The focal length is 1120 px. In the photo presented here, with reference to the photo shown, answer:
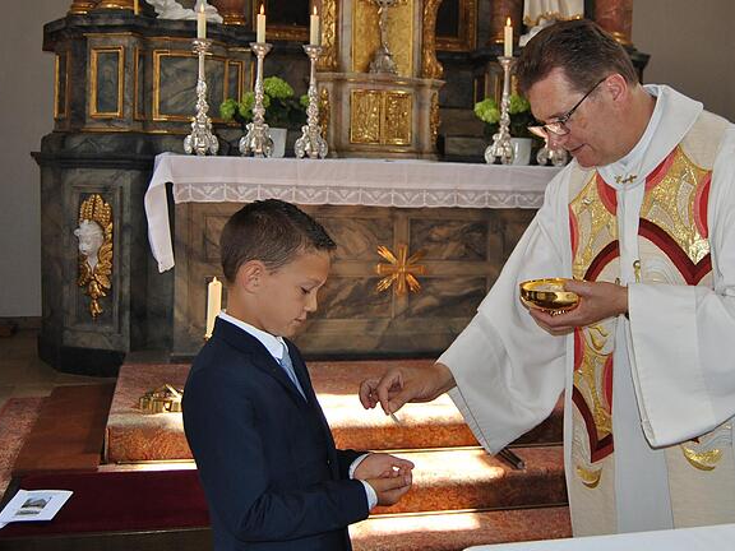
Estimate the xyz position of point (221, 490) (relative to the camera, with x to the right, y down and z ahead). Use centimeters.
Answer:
(-29, 43, 226)

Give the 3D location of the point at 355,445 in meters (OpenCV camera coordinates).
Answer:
(-0.06, 0.80, 5.28)

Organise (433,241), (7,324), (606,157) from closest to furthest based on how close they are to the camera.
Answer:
(606,157)
(433,241)
(7,324)

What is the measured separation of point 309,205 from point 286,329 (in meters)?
4.49

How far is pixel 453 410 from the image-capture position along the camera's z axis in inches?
219

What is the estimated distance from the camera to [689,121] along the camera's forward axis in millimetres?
2950

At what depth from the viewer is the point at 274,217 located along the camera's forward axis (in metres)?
2.43

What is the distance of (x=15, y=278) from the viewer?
1015 cm

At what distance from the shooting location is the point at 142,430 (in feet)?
16.8

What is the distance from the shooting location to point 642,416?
8.62 feet

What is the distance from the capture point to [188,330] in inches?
267

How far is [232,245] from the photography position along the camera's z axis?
244 centimetres

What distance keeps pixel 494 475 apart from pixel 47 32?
471 cm

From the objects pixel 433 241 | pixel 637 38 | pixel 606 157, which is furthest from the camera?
pixel 637 38

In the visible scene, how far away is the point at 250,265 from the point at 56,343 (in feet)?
18.2

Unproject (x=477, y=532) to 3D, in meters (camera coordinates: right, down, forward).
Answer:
(0.47, 1.08, 4.72)

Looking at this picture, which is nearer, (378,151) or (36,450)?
(36,450)

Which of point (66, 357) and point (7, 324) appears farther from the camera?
point (7, 324)

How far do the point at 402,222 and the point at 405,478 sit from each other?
4658 millimetres

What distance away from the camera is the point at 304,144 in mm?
6993

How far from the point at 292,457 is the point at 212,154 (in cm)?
471

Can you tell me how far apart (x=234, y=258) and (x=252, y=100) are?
4.83 m

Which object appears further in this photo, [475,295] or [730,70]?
[730,70]
